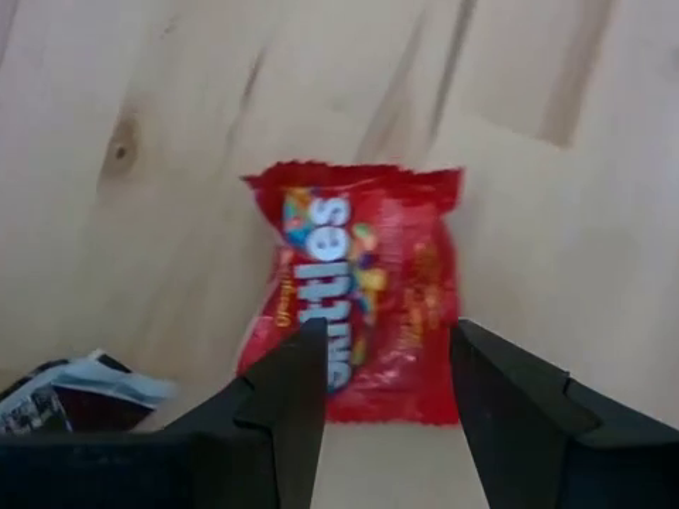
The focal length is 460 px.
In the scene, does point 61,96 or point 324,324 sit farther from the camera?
point 61,96

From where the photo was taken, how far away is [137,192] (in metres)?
0.128

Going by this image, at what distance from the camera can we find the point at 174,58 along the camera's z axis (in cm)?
12.8

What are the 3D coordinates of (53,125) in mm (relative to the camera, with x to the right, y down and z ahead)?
(-77, -35, 124)

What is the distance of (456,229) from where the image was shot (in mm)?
141

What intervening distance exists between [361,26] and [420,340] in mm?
93

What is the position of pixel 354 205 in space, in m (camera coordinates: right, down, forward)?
(0.004, -0.013, 0.120)

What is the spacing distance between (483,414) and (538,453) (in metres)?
0.019

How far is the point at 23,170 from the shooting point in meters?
0.124

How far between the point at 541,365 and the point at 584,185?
0.296ft

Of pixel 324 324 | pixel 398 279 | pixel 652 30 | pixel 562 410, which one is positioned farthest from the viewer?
pixel 652 30

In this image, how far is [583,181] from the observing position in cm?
14.6

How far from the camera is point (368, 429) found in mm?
140

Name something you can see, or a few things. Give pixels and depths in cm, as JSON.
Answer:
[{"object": "dark wrapper", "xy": [55, 395], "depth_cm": 11.5}, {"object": "wooden table", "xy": [600, 211], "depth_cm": 14.7}]

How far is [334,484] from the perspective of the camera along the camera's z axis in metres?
0.140

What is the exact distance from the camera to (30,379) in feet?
0.400

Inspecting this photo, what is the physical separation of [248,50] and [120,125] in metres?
0.041
